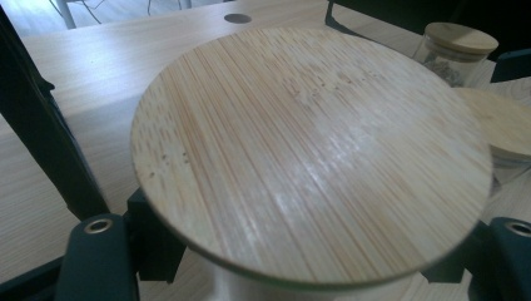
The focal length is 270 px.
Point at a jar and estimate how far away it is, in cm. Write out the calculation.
Pixel: (456, 47)
Endpoints: (425, 31), (478, 65)
Span in the image = √((478 - 425)² + (65 - 31)²) = 63 px
Actual span ≈ 6.4 cm
Depth = focal length · actual span / span in the image = 270 · 6.4 / 63 = 27.4 cm
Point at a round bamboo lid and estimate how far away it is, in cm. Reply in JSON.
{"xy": [311, 149], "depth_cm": 5.7}
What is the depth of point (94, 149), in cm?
23.2
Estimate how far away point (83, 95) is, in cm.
28.3
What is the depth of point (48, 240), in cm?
17.4
